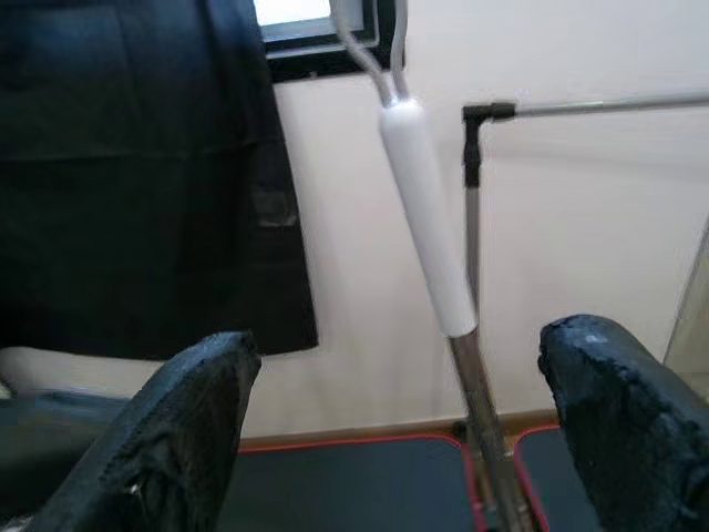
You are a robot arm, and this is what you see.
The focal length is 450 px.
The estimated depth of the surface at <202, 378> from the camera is 8.0 centimeters.
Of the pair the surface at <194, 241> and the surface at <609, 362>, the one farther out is the surface at <194, 241>.
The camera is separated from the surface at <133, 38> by 59.7 centimeters.
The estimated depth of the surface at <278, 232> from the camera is 73.9 centimeters.
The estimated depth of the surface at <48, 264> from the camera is 80.0 centimeters.
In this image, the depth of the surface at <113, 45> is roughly 60.3 centimeters.
